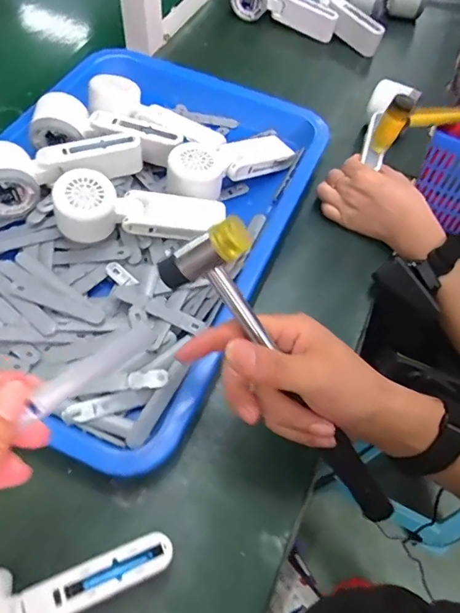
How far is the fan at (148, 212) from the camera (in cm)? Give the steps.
Opposite edges: (53, 206), (225, 206)
True size ≈ 17.0 cm
Apparent size = 225 - 53 = 172 px
Focal length ≈ 470 px
Distance from the camera = focal length * true size / apparent size = 470 * 17.0 / 172 = 46.5 cm
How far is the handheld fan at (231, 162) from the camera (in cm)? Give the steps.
Opposite edges: (166, 169), (295, 156)
True size ≈ 14.1 cm
Apparent size = sqrt((295 - 166)^2 + (169 - 156)^2) = 130 px
Distance from the camera = focal length * true size / apparent size = 470 * 14.1 / 130 = 51.0 cm
